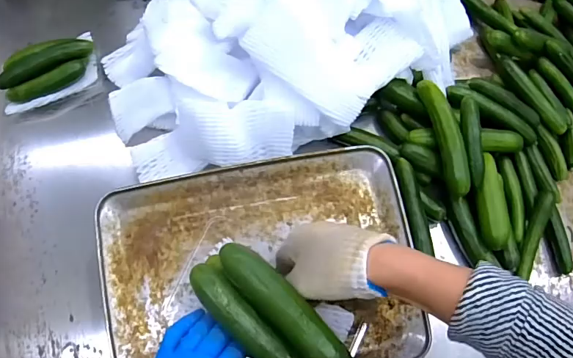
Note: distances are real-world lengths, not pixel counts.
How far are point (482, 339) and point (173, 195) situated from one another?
1.121 ft

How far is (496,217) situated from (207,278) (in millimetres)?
384

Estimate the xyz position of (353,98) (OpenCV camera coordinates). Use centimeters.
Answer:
(8.0, -9.7, 53.0)

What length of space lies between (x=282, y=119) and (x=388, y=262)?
0.24 m

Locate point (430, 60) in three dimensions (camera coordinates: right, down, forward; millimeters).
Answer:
(190, -160, 562)

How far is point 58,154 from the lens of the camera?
0.62m

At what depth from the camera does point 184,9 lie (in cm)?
64.0

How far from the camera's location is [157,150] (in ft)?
1.96

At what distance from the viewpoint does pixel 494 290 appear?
1.007 ft

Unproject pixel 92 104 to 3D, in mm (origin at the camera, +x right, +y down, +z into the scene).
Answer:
(-301, -125, 658)

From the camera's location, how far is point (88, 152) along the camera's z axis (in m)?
0.62

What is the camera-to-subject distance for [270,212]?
0.48 m

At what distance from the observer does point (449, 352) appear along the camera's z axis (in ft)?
1.77

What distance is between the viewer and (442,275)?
1.089ft

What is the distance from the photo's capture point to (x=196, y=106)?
1.790ft

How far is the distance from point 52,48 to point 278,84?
38.2 centimetres
